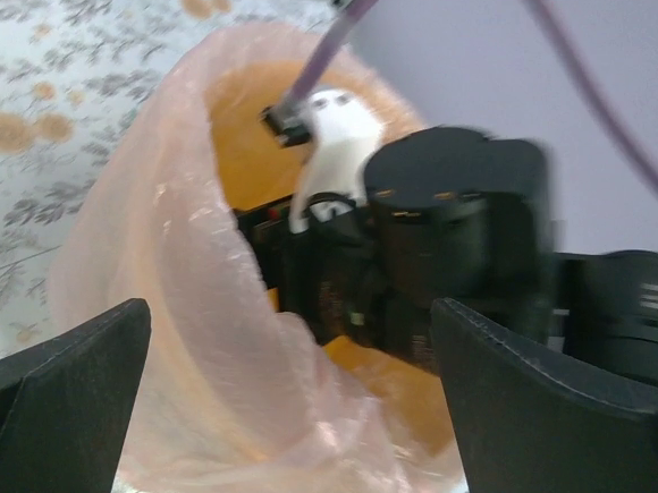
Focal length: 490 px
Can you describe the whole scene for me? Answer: A translucent, pale pinkish plastic bag lines or drapes over an orange container, and a black mechanical device with a white part reaches over it. A light surface with a floral pattern is on the left, and a plain greyish area is at the upper right. Two dark gripper jaws come in from the lower left and right.
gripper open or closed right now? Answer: Open, jaws apart
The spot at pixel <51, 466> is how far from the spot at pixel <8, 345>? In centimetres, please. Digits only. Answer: 33.0
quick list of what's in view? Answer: Translucent plastic bag, orange container, black mechanical device with a white part, purplish cord or rod, patterned surface, dark gripper jaws
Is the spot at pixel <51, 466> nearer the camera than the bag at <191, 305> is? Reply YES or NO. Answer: YES
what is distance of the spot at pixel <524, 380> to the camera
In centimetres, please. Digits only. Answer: 9.2
